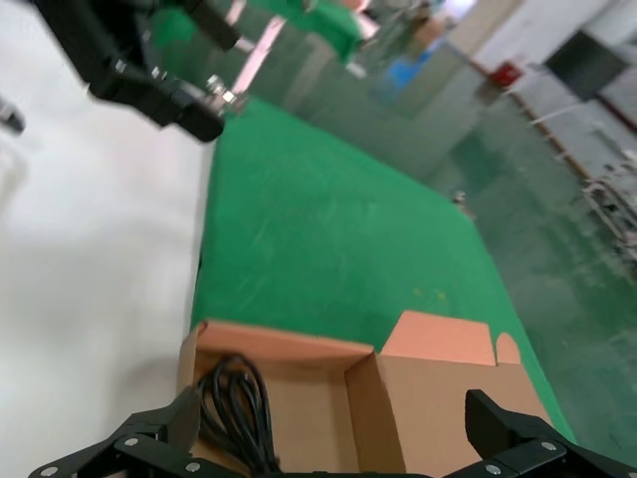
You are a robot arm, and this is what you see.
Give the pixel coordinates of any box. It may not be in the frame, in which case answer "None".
(327, 398)
